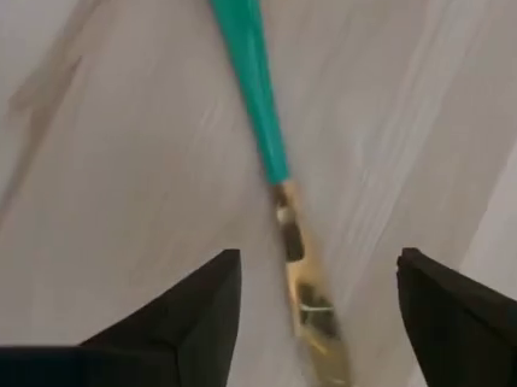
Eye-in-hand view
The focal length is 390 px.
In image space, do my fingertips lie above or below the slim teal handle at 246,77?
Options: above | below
below

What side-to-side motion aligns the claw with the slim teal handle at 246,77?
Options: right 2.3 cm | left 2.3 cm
left 2.3 cm

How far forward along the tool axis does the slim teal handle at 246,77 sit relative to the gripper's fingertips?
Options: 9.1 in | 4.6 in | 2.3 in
2.3 in

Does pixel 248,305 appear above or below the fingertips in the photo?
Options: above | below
below

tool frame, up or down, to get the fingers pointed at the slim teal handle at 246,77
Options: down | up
up

